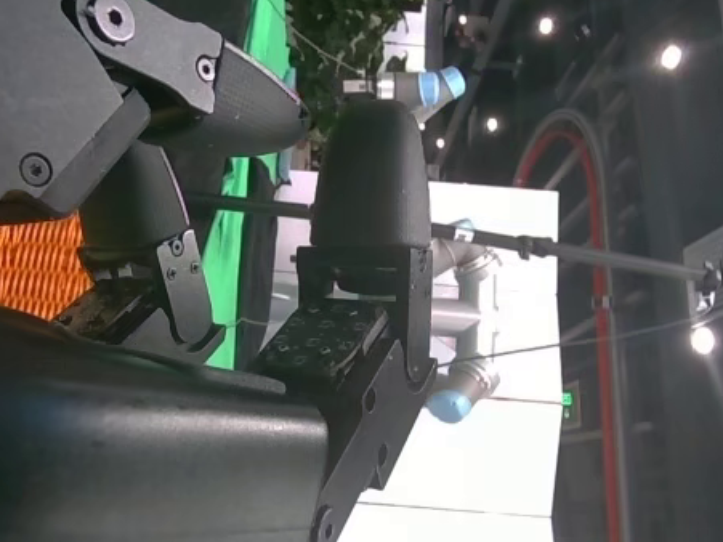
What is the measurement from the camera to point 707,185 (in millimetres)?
3130

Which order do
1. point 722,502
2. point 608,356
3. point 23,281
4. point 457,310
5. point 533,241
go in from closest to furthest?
point 23,281 < point 533,241 < point 457,310 < point 722,502 < point 608,356

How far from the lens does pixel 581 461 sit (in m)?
3.917

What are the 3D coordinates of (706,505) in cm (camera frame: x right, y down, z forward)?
(162.6, 111.1, 298.3)

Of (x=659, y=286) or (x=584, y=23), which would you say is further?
(x=584, y=23)

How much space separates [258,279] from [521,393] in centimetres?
105.1

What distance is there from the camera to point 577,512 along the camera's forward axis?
3884 mm

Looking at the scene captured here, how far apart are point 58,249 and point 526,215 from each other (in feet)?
6.045

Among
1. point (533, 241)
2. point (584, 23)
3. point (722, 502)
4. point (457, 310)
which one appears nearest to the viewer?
point (533, 241)

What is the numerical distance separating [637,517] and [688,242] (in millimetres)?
1487

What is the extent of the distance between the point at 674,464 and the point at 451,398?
2.140 metres

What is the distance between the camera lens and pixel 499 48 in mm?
5147

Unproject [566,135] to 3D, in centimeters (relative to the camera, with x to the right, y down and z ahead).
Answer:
(156.8, -104.0, 481.4)

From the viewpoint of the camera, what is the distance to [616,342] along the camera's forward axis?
3.666 metres

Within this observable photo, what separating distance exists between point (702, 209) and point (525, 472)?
1.934m

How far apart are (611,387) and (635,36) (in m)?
2.124

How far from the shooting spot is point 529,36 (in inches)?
200.67

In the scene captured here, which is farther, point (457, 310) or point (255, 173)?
point (457, 310)

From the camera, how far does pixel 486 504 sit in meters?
1.933

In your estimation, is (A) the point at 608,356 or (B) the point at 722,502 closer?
(B) the point at 722,502

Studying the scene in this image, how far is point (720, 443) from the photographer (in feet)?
9.577

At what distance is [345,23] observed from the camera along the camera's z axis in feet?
13.253

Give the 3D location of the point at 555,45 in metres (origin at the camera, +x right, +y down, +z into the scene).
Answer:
(1.541, -1.798, 4.985)
